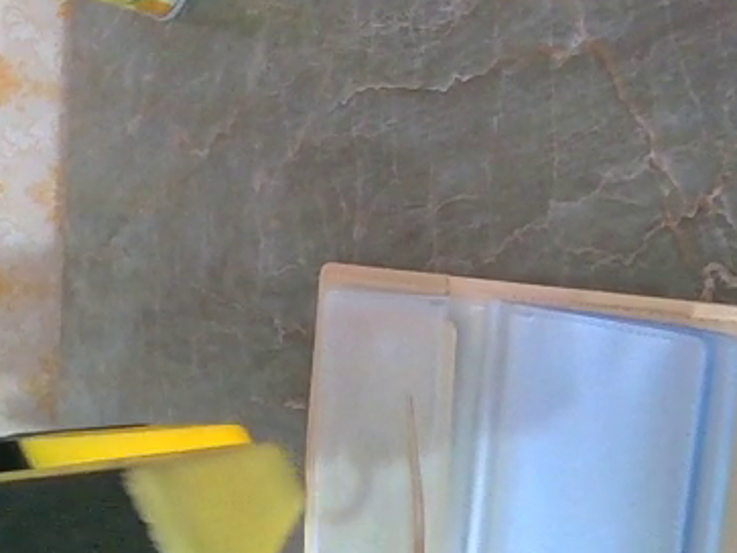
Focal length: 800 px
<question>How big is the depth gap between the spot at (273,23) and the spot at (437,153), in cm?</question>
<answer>7.8 cm</answer>
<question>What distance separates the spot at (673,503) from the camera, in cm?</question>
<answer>15.2 cm</answer>
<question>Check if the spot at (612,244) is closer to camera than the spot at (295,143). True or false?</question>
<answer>True</answer>
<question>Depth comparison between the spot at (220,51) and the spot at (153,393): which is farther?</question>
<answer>The spot at (153,393)</answer>
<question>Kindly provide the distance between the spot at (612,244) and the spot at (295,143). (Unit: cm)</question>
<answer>14.4 cm</answer>
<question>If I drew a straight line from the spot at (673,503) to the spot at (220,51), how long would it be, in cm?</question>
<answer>26.1 cm</answer>
